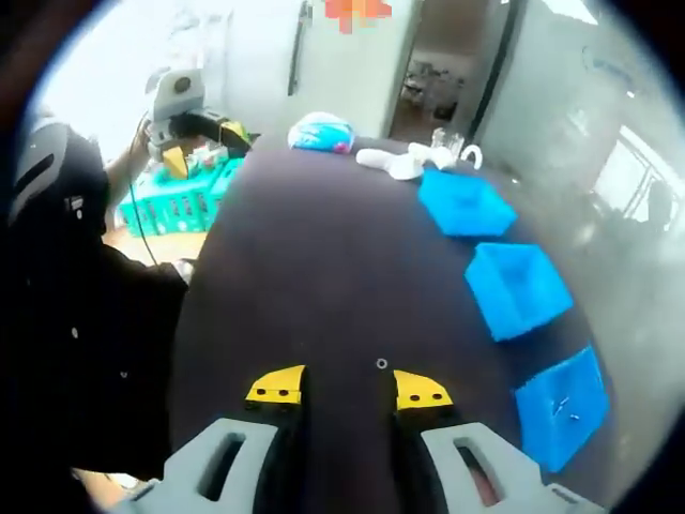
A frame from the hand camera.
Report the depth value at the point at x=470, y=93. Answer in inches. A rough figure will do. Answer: Around 22 inches.
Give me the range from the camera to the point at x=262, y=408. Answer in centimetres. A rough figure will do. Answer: Around 7 centimetres.
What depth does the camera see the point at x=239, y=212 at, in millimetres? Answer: Around 293 millimetres.
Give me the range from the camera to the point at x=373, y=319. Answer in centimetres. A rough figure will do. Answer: Around 22 centimetres.
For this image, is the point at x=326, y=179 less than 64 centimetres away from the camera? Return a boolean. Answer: True
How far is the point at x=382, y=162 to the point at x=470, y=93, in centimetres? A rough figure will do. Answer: Around 56 centimetres.
